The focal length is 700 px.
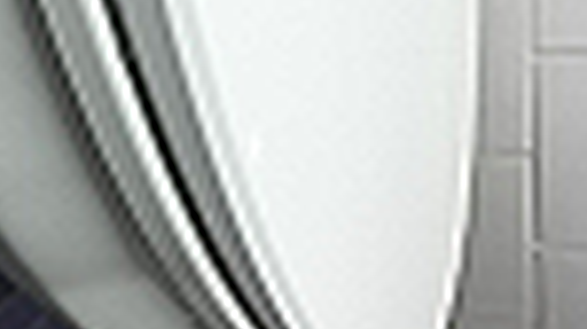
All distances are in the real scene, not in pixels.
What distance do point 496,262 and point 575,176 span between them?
9.8 cm

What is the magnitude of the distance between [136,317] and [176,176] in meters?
0.08

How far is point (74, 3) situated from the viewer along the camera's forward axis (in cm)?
16.5

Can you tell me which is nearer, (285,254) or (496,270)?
(285,254)

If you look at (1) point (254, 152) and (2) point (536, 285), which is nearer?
(1) point (254, 152)

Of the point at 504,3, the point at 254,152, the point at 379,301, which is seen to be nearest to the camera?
the point at 254,152

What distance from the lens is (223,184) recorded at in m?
0.20

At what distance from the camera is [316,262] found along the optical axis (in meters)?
0.27

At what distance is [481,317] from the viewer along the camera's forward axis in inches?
24.93

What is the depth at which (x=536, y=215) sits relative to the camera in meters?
0.58

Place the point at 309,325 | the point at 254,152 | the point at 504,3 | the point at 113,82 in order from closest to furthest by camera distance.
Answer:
1. the point at 113,82
2. the point at 254,152
3. the point at 309,325
4. the point at 504,3

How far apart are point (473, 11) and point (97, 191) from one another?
1.130 feet

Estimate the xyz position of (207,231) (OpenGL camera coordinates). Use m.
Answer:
(-0.026, -0.020, -0.211)

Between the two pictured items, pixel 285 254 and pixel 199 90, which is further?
pixel 285 254

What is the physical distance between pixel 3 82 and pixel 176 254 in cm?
7.2

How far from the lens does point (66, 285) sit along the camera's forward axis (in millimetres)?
242

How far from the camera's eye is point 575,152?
21.64 inches

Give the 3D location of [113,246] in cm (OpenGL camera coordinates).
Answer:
(-5.9, -2.7, -22.6)

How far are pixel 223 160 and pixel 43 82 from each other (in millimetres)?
54

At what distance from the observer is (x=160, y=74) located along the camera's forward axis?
6.95 inches

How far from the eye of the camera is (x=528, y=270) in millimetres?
600

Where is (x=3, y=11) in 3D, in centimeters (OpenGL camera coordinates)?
(-7.6, 4.0, -17.4)

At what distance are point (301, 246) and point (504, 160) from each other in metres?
0.36
